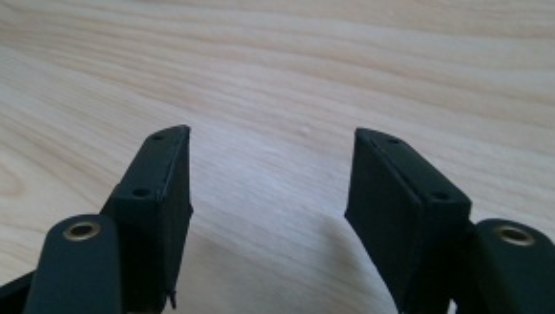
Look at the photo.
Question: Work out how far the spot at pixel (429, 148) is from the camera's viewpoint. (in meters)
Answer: 0.138

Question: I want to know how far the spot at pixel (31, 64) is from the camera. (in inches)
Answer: 5.8

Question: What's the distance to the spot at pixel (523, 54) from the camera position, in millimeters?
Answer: 161

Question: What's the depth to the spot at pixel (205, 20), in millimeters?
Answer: 163

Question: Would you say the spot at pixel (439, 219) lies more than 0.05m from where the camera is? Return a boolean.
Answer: True

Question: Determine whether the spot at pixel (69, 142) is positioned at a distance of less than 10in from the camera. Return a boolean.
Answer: True

